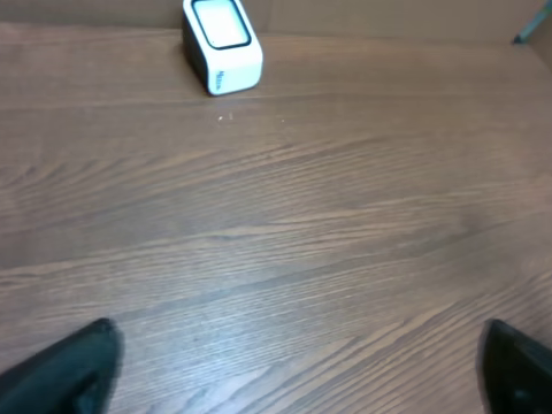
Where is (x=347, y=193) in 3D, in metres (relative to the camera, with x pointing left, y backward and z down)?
(-0.104, -0.533, -0.019)

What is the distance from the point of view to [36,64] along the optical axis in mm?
512

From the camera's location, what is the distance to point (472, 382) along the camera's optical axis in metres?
0.087

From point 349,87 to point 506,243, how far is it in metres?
0.365

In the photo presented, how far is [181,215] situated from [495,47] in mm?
867

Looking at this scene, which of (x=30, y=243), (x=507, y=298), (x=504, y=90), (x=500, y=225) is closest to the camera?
(x=30, y=243)

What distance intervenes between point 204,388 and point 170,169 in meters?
0.260

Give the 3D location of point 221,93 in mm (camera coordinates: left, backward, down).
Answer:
(81, -563, -170)

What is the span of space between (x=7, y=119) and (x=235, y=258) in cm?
32.1

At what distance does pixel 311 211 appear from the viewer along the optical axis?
0.502 m

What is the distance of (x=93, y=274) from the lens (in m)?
0.396

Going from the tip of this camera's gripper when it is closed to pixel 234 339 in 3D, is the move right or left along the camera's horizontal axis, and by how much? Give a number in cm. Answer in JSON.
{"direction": "left", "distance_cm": 4.8}

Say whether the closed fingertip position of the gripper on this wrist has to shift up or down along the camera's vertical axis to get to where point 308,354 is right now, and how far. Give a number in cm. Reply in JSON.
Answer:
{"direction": "down", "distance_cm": 12.8}

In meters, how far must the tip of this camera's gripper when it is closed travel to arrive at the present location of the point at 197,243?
0.358

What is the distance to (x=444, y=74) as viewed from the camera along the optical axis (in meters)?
0.758

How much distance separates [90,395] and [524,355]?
9.3 centimetres

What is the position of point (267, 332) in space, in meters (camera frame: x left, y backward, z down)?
(0.009, -0.408, 0.137)

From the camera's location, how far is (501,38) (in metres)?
0.878

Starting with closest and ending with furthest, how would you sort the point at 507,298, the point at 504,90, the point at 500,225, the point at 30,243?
the point at 30,243 < the point at 507,298 < the point at 500,225 < the point at 504,90

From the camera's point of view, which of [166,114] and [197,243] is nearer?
[197,243]

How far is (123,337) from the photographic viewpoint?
0.373m

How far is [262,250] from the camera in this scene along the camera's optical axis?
456 millimetres

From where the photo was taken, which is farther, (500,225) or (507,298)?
(500,225)

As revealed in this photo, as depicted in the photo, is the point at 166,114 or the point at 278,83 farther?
the point at 278,83

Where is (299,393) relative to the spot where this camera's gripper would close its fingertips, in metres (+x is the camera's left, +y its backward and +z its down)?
(-0.021, -0.291, 0.160)

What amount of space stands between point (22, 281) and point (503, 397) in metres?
0.422

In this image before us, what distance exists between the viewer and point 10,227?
399mm
